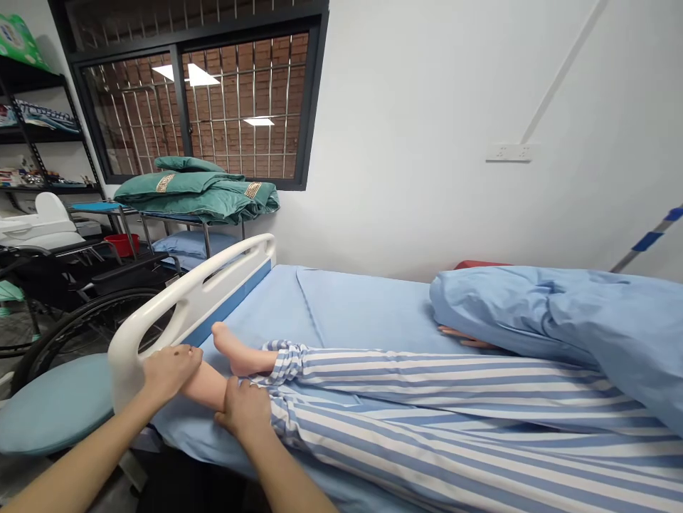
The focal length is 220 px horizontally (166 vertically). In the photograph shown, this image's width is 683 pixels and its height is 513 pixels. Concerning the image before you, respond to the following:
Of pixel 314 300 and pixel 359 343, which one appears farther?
pixel 314 300

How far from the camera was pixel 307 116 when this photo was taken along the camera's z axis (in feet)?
3.977

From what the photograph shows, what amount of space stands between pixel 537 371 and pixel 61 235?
6.595 ft

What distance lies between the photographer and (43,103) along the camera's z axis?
95.7 centimetres

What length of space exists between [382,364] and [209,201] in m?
1.044

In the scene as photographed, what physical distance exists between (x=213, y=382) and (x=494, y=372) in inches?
22.40

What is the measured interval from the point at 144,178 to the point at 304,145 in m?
0.976

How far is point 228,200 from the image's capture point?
1.005 metres

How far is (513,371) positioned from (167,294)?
0.750 meters

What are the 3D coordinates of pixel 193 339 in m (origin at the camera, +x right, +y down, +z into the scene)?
(-0.369, 0.284, 0.478)

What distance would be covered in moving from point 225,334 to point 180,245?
1.266 m

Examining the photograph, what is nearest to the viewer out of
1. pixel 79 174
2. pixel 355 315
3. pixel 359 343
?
pixel 359 343

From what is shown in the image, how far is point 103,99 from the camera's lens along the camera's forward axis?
1199mm

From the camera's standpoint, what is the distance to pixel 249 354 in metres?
0.460

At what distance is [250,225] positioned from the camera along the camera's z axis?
1.460 metres

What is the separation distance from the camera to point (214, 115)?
1870 mm

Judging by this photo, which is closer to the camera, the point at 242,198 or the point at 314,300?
the point at 314,300

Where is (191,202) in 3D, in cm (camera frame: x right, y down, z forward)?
(-76.6, -37.3, 97.4)

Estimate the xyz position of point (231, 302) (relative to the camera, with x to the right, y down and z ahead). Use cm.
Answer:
(-35.7, 20.6, 66.4)

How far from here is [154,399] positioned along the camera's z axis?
25.2 centimetres

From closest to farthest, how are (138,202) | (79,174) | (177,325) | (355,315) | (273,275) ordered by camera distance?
(177,325), (355,315), (273,275), (138,202), (79,174)

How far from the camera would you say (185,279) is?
425mm
